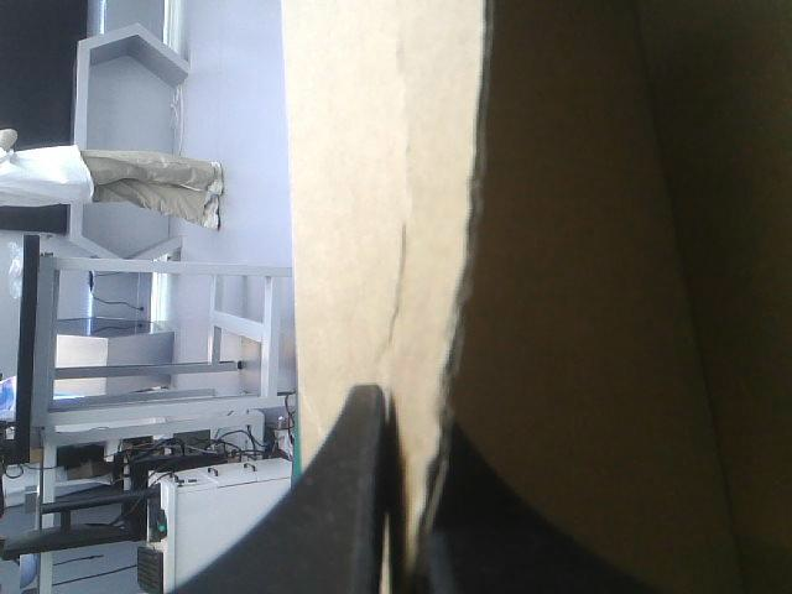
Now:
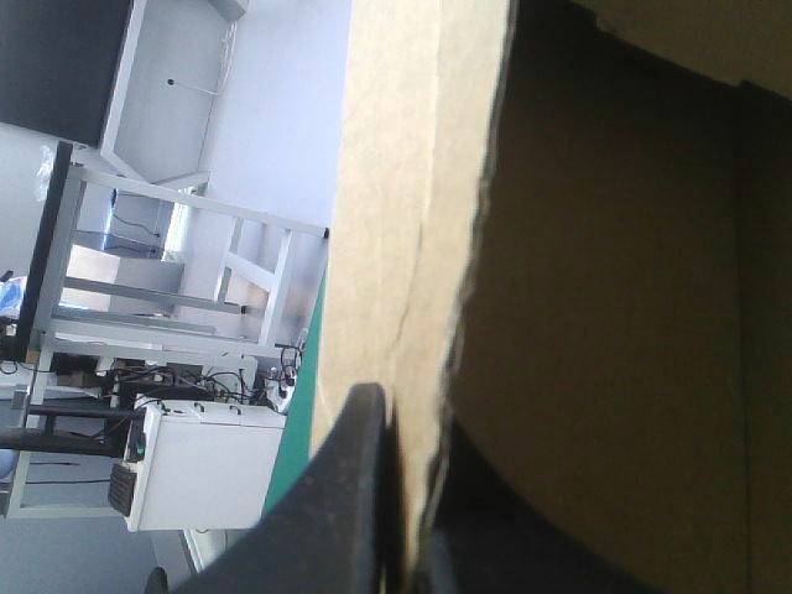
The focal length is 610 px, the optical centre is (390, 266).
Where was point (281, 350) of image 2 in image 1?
[284, 398]
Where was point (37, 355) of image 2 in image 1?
[41, 453]
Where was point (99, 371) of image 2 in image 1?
[107, 457]
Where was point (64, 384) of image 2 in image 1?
[74, 477]
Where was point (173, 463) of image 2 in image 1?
[198, 534]
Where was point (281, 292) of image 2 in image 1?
[273, 340]
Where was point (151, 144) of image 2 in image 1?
[118, 220]
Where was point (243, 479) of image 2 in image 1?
hidden
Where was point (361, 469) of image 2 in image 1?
on the gripper
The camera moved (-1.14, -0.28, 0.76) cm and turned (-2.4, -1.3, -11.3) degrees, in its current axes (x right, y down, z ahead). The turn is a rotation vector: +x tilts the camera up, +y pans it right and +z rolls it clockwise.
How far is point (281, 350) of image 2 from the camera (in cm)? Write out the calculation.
Match in image 1: (284, 398)
Lens distortion: small
Corrected for the turn = (284, 398) rotated by (2.4, 1.3, 11.3) degrees = (278, 350)
Disparity in x = 278 - 281 = -3 px, too small to triangulate
Estimated depth ≈ 250.5 cm
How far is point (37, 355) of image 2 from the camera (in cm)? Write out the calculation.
Match in image 1: (41, 453)
Lens distortion: small
Corrected for the turn = (41, 453) rotated by (2.4, 1.3, 11.3) degrees = (36, 355)
Disparity in x = 36 - 37 = -1 px, too small to triangulate
Estimated depth ≈ 209.4 cm
